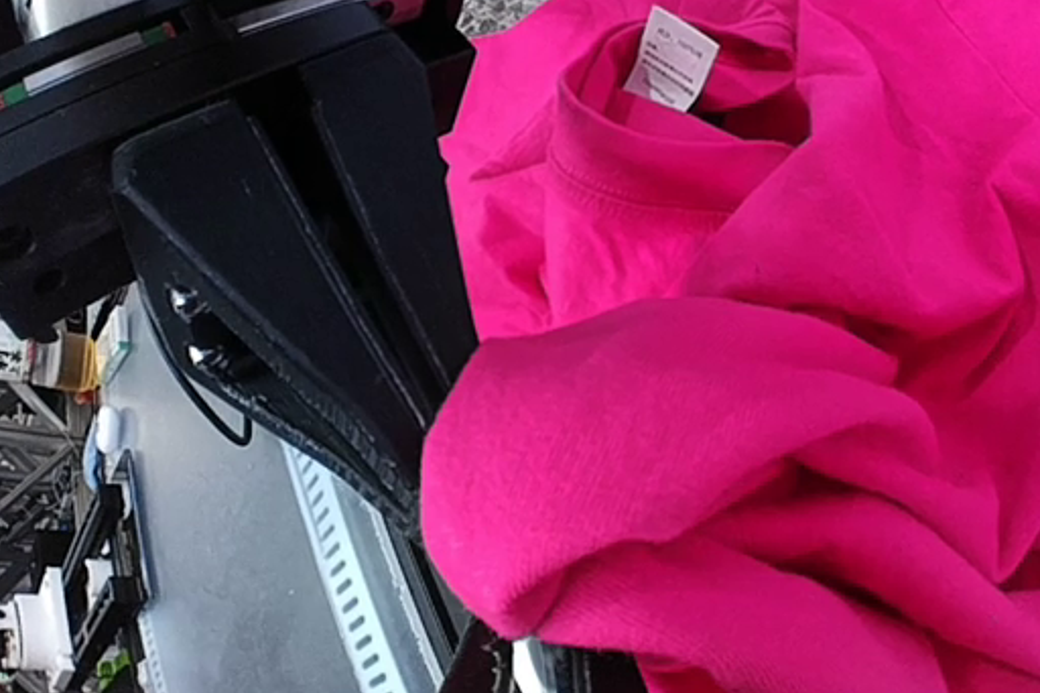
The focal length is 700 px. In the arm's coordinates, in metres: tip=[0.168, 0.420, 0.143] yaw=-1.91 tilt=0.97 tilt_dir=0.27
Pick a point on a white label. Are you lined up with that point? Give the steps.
White label: pixel (675, 53)
Spot straight below the gripper: (819, 535)
Gap right in the image ~ -0.016 m
Gap up in the image ~ 0.146 m
Image right, in the arm's axes = (cos(yaw), sin(yaw)) = (cos(-1.91), sin(-1.91)) = (-0.333, -0.943)
Image up, in the arm's axes = (-sin(yaw), cos(yaw)) = (0.943, -0.333)
Move = gap right * image right + gap up * image up = -0.016 * (-0.333, -0.943) + 0.146 * (0.943, -0.333) = (0.143, -0.034) m
Goal = tip + move = (0.168, 0.420) + (0.143, -0.034) = (0.311, 0.386) m
Length of the move = sqrt(0.143**2 + (-0.034)**2) = 0.147 m
Lined up (within 0.02 m)? 0.147 >= 0.02, so no
